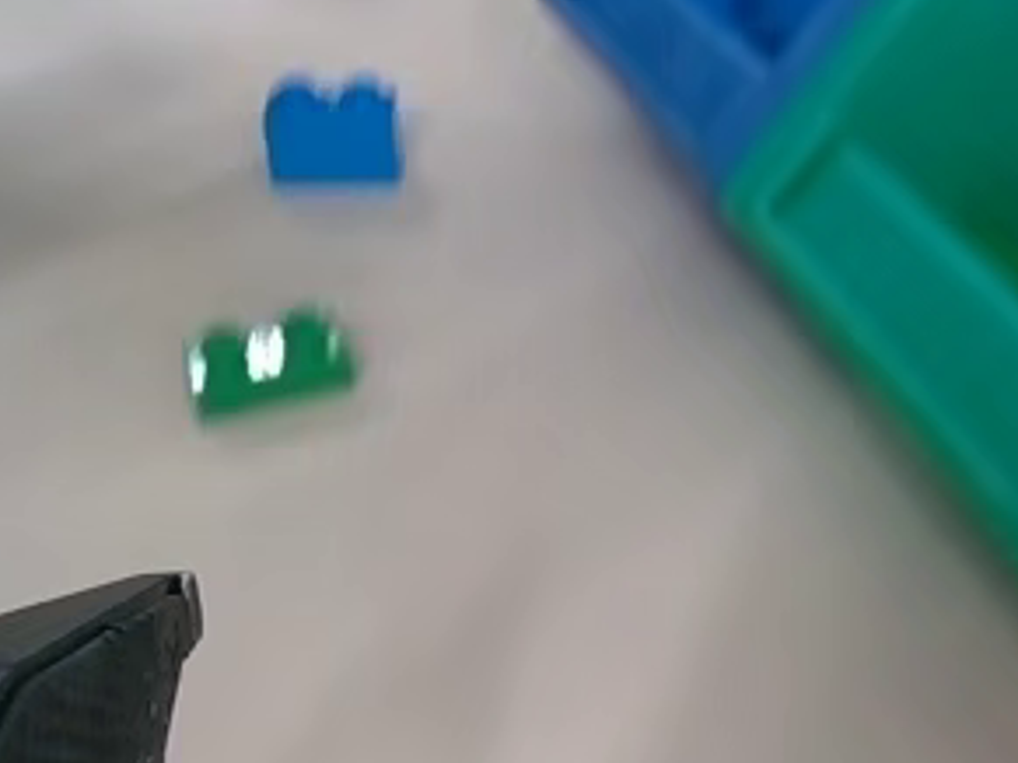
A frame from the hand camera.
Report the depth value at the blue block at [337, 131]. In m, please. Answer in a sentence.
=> The camera sees the blue block at [337, 131] at a depth of 0.336m.
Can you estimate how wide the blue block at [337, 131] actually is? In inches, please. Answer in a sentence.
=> The width across the blue block at [337, 131] works out to 1.3in.
